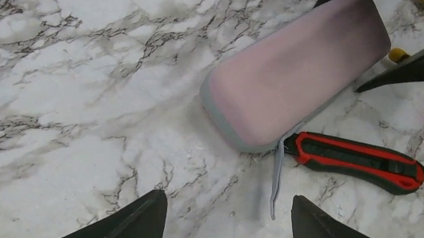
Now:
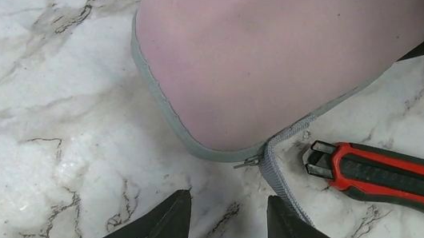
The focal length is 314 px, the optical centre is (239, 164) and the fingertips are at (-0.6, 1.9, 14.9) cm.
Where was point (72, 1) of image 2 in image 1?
[131, 60]
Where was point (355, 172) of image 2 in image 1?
[313, 150]
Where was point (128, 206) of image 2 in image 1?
[166, 177]
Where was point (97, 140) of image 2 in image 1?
[147, 137]
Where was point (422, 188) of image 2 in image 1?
[362, 161]
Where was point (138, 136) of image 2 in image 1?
[171, 134]
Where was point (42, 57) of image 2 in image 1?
[115, 91]
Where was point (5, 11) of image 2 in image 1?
[95, 67]
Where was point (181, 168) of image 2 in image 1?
[198, 153]
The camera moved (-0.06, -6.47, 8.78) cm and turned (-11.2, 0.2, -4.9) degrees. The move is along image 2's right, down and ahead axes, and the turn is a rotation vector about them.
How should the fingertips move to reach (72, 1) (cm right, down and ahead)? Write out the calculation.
Match in image 1: (131, 60)
Lens distortion: small
Without the rotation = (131, 60) rotated by (11.2, -0.2, 4.9) degrees = (132, -24)
Parallax in x = 132 - 72 = 60 px
Pixels from centre = 132 - 239 = -107 px
Depth = (focal length · move right - pixels from centre · move ahead) / parallax = (314 · (-0.06) - (-107) · 8.78) / 60 = (-18.84 - (-939.46)) / 60 = 920.62 / 60 = 15.3 cm
Right of the camera ≈ -8.3 cm
Down from the camera ≈ -8.0 cm
Offset = (right, down, depth) - fingertips = (-8.3, -8.0, 15.3) - (-0.6, 1.9, 14.9) = (-7.7, -9.9, 0.4) cm
Between the fingers? no
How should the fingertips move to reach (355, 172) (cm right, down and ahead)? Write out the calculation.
Match in image 1: (313, 150)
Lens distortion: small
Without the rotation = (313, 150) rotated by (11.2, -0.2, 4.9) degrees = (317, 94)
Parallax in y = 94 - 172 = -78 px
Pixels from centre = 94 - 164 = -70 px
Depth = (focal length · move down - pixels from centre · move ahead) / parallax = (314 · (-6.47) - (-70) · 8.78) / (-78) = (-2031.58 - (-614.6)) / (-78) = -1416.98 / (-78) = 18.2 cm
Right of the camera = (x - centre x) · depth / focal length = (355 - 239) · 18.2 / 314 = 6.7 cm
Down from the camera = (y - centre y) · depth / focal length = (172 - 164) · 18.2 / 314 = 0.5 cm
Offset = (right, down, depth) - fingertips = (6.7, 0.5, 18.2) - (-0.6, 1.9, 14.9) = (7.3, -1.4, 3.3) cm
Between the fingers? no
